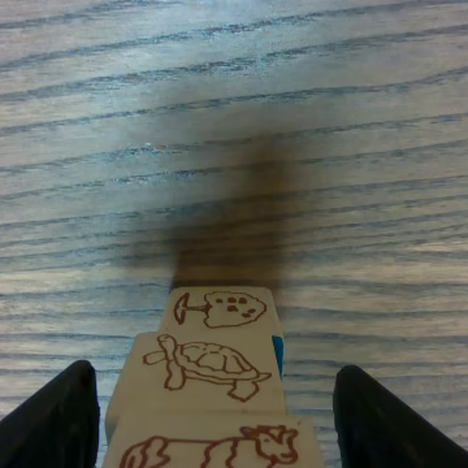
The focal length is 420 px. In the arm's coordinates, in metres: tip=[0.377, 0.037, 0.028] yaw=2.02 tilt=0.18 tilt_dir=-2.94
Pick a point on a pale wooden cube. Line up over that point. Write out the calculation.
Pale wooden cube: at (161, 440)
Where the gripper would land: (220, 317)
Error right in the picture ~ -0.010 m
Error up in the picture ~ 0.011 m (measured in the arm's xy plane; from this camera angle, the point appears below the landing spot)
Picture right, in the arm's axes = (cos(yaw), sin(yaw)) = (cos(2.02), sin(2.02)) = (-0.434, 0.901)
Picture up, in the arm's axes = (-sin(yaw), cos(yaw)) = (-0.901, -0.434)
Move = error right * picture right + error up * picture up = -0.010 * (-0.434, 0.901) + 0.011 * (-0.901, -0.434) = (-0.006, -0.014) m
Goal = tip + move = (0.377, 0.037) + (-0.006, -0.014) = (0.371, 0.023) m
Length of the move = sqrt((-0.006)**2 + (-0.014)**2) = 0.015 m
Lined up to begin with (within 0.02 m)? 0.015 < 0.02, so yes
